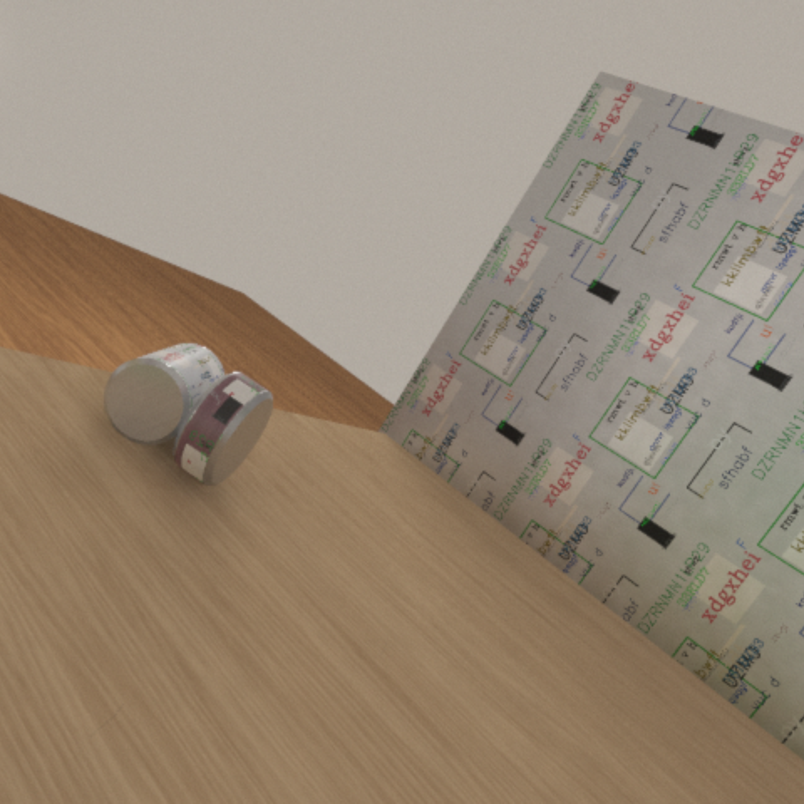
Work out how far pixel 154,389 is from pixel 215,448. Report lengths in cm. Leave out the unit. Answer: 7.0
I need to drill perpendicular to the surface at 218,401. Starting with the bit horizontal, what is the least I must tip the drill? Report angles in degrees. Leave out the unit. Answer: 37
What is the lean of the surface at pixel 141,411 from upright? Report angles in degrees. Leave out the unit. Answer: 0
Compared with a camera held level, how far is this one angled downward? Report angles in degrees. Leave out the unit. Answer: 8
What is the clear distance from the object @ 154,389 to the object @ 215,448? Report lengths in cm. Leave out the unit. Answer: 0.6
